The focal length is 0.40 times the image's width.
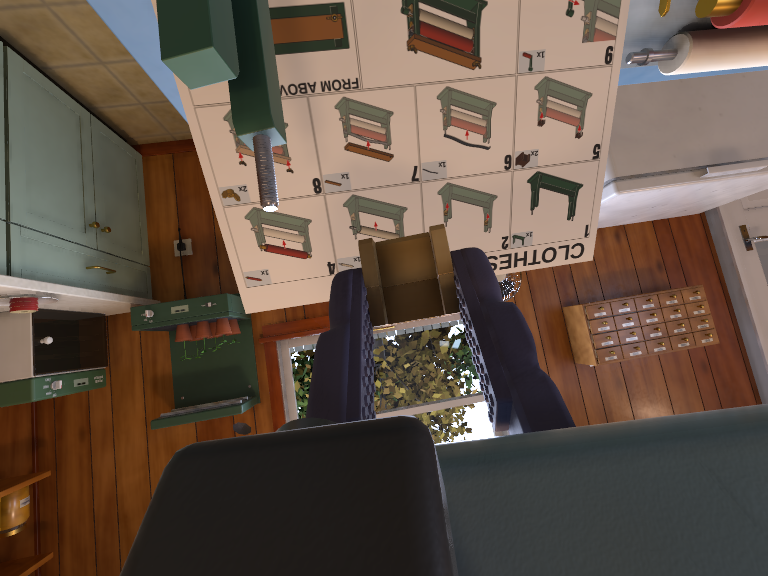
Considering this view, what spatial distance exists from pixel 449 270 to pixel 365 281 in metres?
0.028

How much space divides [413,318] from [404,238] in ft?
0.094

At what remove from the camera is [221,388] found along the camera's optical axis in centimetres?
161.2

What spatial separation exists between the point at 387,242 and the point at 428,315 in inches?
1.17

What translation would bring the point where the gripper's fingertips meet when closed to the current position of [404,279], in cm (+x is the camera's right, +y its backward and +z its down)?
(1.2, 0.4, -0.1)

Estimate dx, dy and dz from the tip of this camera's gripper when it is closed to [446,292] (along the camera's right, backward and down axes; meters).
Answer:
(0.025, 0.013, 0.003)

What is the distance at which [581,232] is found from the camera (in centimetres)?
39.0

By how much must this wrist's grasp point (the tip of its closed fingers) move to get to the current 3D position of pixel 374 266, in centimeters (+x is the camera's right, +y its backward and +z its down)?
(0.2, 0.9, -0.5)

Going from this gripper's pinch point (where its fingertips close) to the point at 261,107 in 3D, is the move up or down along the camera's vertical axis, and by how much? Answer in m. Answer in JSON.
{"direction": "up", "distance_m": 0.077}

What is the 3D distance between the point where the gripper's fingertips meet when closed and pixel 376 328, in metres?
1.653

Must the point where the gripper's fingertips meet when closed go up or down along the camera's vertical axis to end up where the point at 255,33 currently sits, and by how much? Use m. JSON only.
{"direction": "up", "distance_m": 0.113}

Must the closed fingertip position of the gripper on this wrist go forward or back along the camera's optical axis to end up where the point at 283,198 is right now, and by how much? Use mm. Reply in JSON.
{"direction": "forward", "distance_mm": 211}

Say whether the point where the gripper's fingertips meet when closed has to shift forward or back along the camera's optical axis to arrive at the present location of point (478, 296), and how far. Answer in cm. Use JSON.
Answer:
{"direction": "back", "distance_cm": 2.5}

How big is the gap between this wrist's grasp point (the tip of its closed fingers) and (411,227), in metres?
0.252

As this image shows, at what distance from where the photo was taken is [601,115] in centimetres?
34.3

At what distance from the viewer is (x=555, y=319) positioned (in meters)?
1.785

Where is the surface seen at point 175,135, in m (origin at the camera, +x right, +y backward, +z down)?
(-1.103, -1.738, -0.807)

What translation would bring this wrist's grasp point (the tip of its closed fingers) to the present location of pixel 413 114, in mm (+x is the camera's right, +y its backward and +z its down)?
(34, -199, -166)

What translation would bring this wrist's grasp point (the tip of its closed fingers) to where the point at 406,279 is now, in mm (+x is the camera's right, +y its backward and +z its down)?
(13, 4, -1)

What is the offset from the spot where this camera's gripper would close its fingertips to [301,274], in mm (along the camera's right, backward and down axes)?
(-86, -243, -13)
